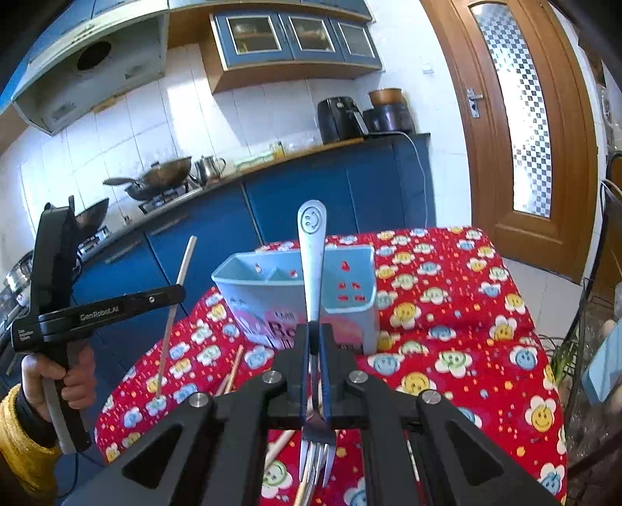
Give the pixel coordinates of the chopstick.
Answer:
(185, 264)

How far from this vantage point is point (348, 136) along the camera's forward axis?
1.152 m

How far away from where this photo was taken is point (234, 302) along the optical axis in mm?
286

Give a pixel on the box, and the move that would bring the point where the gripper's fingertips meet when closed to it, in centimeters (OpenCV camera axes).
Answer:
[350, 288], offset (4.5, -1.4, 15.8)

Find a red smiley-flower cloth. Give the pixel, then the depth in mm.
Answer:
[446, 311], 268 mm

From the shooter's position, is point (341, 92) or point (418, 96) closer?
point (418, 96)

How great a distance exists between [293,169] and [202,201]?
14.48 inches

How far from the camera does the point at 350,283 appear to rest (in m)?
0.284

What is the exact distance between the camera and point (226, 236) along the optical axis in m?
0.804

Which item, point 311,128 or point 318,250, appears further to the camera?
point 311,128

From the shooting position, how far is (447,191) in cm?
135.1

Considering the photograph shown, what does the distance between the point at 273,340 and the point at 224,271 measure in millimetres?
111

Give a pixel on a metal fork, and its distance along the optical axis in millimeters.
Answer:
[313,256], 112 millimeters

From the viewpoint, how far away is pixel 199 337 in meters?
0.357

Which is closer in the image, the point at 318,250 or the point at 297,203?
the point at 318,250

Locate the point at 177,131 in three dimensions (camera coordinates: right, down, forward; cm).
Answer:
(-71.3, -73.5, 95.6)

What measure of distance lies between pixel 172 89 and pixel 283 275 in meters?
1.334

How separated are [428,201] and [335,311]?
1509mm

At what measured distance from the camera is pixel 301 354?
0.094 m

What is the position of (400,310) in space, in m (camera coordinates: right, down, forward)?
(0.116, 0.053, 0.297)

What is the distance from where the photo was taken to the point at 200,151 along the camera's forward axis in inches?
41.89
